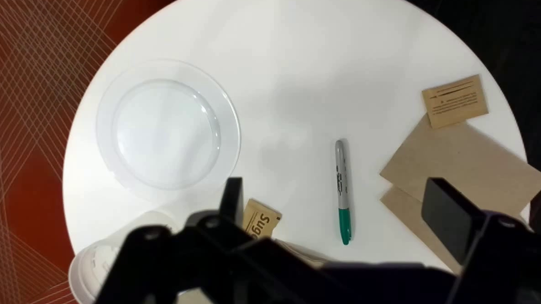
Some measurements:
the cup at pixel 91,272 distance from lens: 39.1 cm
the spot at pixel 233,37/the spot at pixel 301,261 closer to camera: the spot at pixel 301,261
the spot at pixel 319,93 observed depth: 40.3 cm
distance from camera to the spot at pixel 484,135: 39.7 cm
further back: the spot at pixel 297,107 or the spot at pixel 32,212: the spot at pixel 32,212
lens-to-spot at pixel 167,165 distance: 43.7 cm
